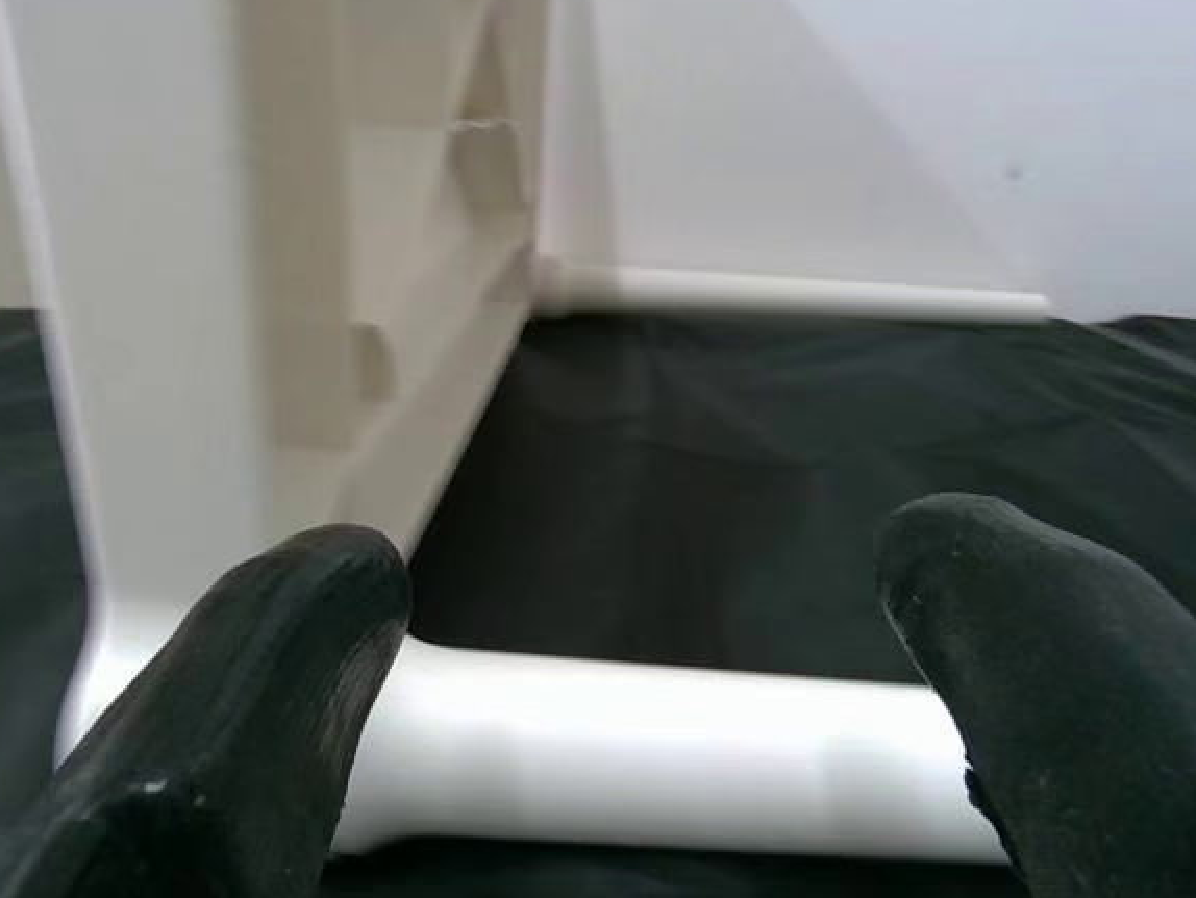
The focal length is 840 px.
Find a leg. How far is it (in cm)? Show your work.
Pixel: (678, 749)
Opposite edges: (669, 844), (673, 667)
Apparent span = sqrt((673 - 669)^2 + (844 - 667)^2) = 177 px
Actual span ≈ 3.5 cm
Distance from the camera = focal length * actual span / apparent span = 840 * 3.5 / 177 = 16.6 cm
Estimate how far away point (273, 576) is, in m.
0.078
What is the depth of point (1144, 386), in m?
0.461
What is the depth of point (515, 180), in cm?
53.3
